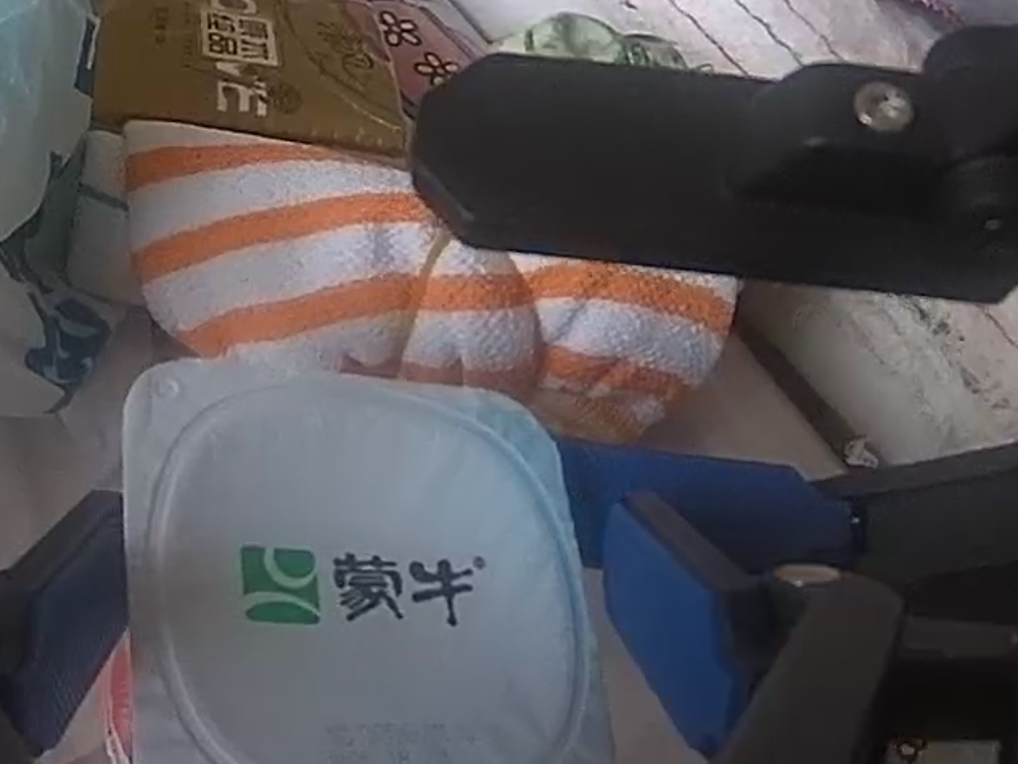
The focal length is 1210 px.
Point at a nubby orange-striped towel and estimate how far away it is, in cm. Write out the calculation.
Location: (285, 253)
Edge pixels: (127, 223), (719, 349)
Size in pixels = √((719 - 127)² + (349 - 223)²) = 605 px
Physical size ≈ 11.8 cm
Depth = focal length · physical size / size in pixels = 1210 · 11.8 / 605 = 23.6 cm
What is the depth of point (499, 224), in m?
0.101
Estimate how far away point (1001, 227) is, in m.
0.089
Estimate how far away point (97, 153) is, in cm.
22.6
